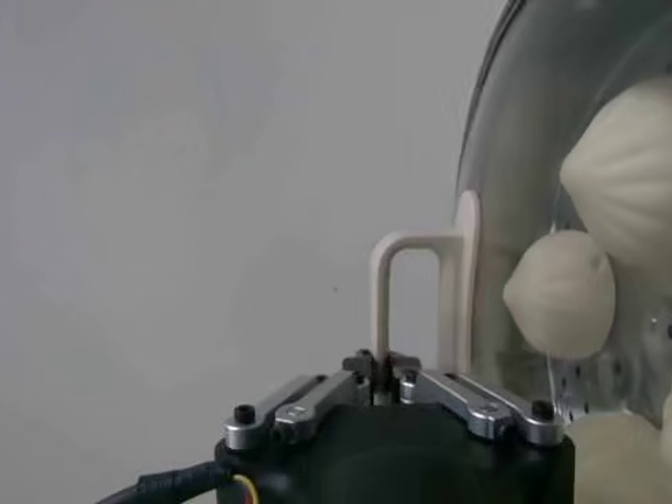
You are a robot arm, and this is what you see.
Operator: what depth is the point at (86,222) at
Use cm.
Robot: 53.2 cm
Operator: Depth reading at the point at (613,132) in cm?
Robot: 17.4 cm
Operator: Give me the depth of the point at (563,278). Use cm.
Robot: 24.1 cm
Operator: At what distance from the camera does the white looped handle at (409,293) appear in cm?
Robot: 54.2 cm
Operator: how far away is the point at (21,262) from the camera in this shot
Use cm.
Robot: 54.1 cm
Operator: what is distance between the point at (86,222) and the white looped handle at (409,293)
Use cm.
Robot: 38.8 cm
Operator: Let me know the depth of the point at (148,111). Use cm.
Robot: 50.8 cm
